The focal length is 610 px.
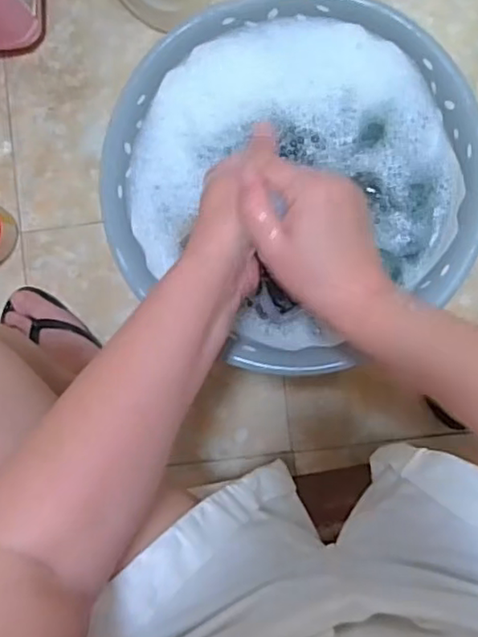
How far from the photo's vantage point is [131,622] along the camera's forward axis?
0.356m

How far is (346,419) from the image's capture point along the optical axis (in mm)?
666

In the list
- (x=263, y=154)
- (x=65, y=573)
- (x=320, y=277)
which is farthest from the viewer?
(x=263, y=154)

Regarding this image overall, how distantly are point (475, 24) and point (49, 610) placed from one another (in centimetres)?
67.7

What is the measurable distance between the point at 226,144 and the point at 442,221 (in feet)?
0.589

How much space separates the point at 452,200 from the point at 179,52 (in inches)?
9.51

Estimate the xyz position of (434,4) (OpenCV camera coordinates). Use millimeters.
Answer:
(211, -339, 630)

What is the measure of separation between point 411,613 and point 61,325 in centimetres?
44.0

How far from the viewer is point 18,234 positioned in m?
0.674

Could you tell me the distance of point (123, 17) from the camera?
2.161ft

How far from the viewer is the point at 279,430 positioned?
2.213 ft

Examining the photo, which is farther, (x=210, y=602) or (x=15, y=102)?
(x=15, y=102)

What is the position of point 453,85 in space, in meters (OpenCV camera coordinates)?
(0.161, -0.175, 0.441)

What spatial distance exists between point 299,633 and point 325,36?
0.410 meters

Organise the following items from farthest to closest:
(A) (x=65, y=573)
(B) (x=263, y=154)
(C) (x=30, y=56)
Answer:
(C) (x=30, y=56) > (B) (x=263, y=154) > (A) (x=65, y=573)

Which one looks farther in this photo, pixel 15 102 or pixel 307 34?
pixel 15 102

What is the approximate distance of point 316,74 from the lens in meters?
0.469

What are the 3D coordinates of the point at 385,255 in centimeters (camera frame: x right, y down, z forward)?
(11.7, -5.2, 48.4)

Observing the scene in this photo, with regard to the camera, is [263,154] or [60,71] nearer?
[263,154]

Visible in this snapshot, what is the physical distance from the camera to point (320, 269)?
347 mm

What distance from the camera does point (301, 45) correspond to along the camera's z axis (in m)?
0.465

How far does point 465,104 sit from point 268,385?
1.150 feet

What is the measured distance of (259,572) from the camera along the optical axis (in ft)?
1.322
